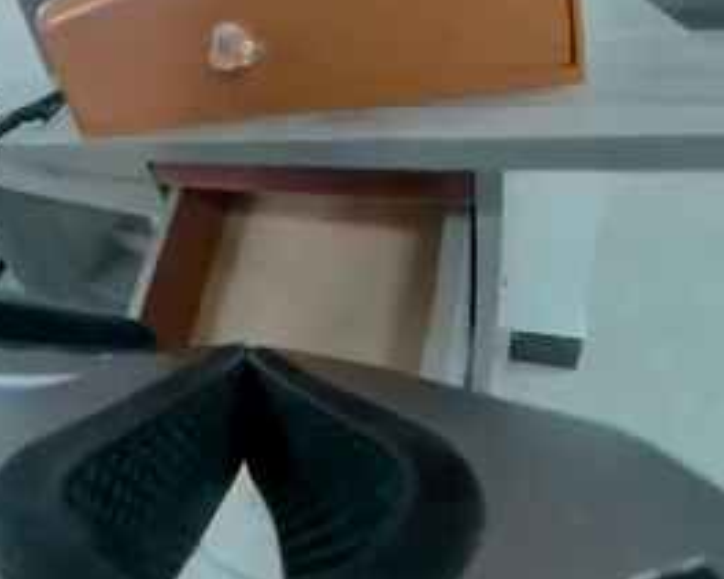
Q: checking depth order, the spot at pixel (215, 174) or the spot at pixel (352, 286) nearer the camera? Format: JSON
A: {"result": "spot at pixel (215, 174)"}
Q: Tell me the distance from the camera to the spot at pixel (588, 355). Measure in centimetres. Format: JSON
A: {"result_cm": 87.2}
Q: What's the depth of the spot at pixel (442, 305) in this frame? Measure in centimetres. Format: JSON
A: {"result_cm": 19.3}
